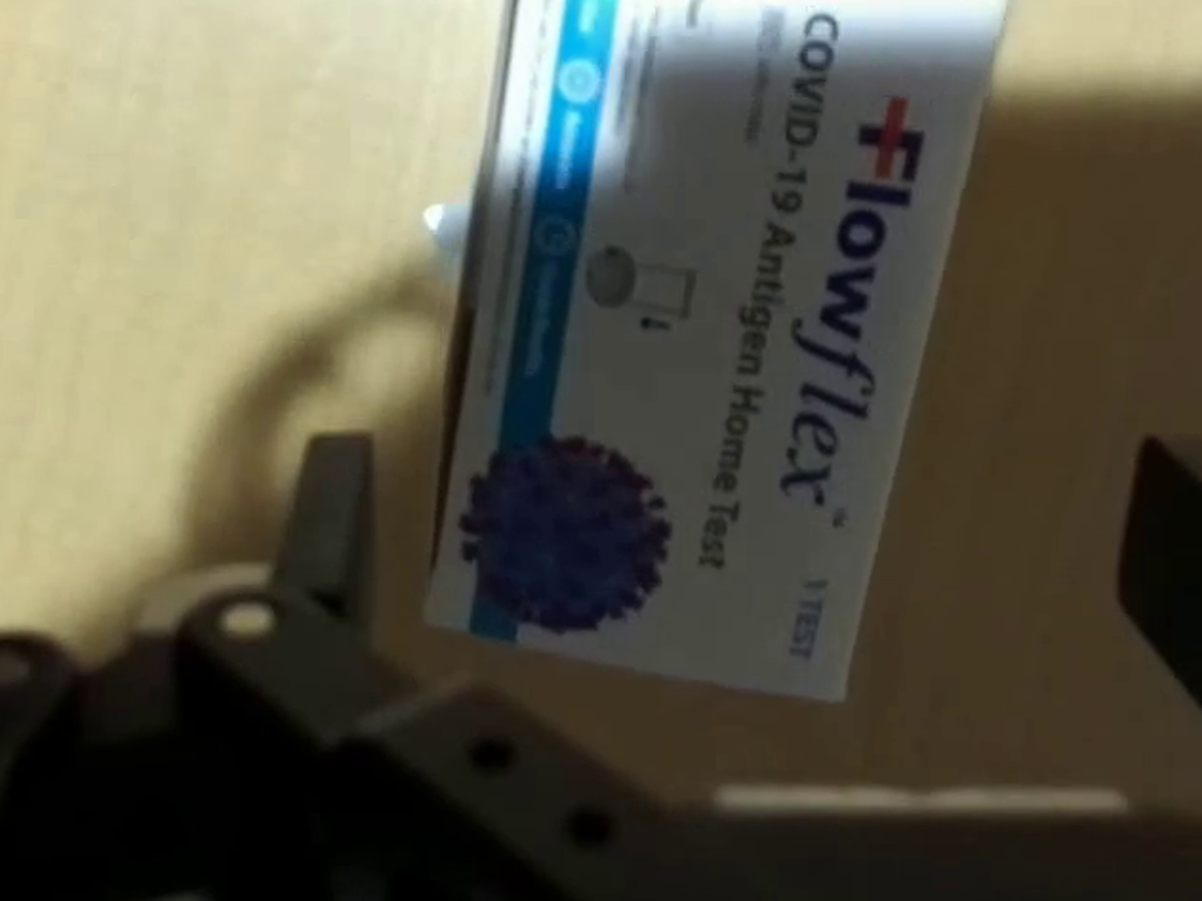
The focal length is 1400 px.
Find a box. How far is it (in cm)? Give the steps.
Location: (654, 380)
Endpoints: (473, 210), (936, 291)
Span in the image = √((936 - 473)² + (291 - 210)²) = 470 px
Real span ≈ 6.3 cm
Depth = focal length · real span / span in the image = 1400 · 6.3 / 470 = 18.8 cm
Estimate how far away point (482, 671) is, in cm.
31.7
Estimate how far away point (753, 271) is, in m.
0.19
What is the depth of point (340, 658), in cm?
11.1
